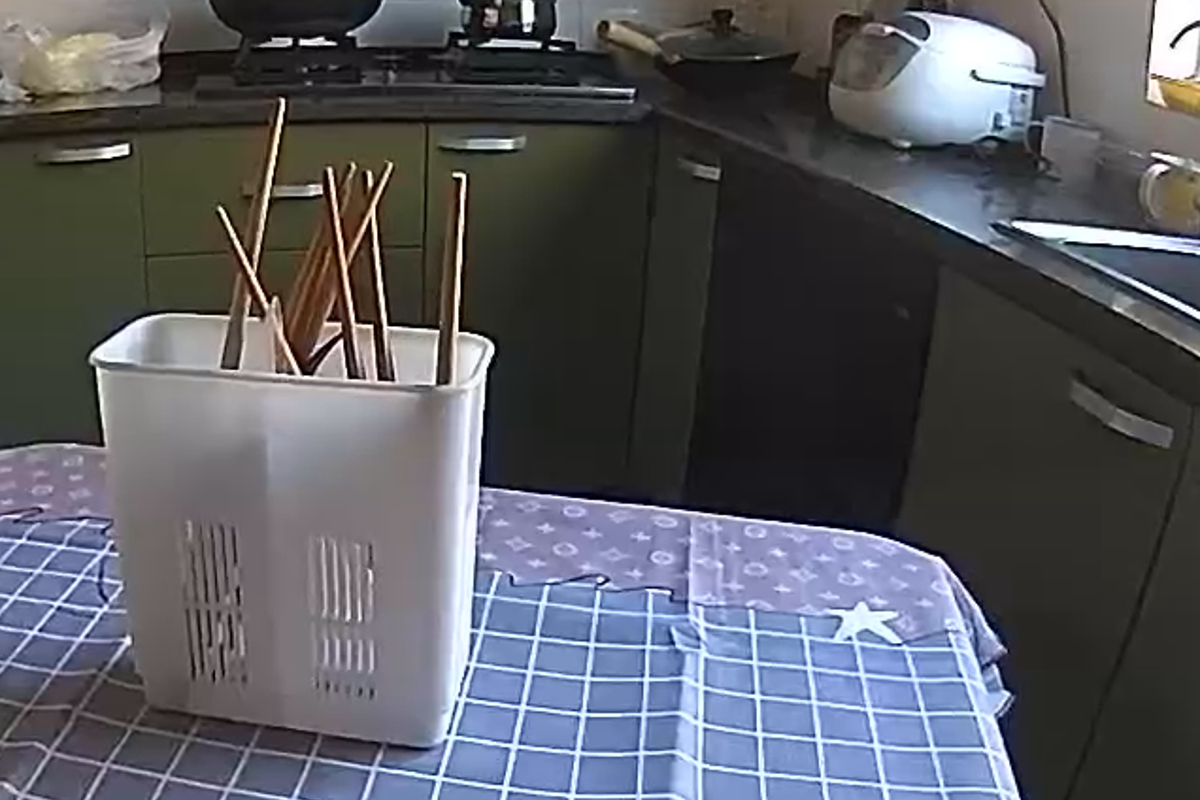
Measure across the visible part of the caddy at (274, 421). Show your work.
Actual size ≈ 14.1 cm
Edges: (98, 405), (482, 440)
Apparent size = √((482 - 98)² + (440 - 405)²) = 386 px
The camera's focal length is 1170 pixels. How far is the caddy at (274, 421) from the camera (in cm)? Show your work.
Depth = focal length × actual size / apparent size = 1170 × 14.1 / 386 = 42.7 cm
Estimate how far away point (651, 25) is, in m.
2.30
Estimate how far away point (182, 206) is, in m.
1.83
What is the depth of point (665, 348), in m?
1.95
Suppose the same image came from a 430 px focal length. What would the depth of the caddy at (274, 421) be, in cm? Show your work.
Depth = focal length × actual size / apparent size = 430 × 14.1 / 386 = 15.7 cm
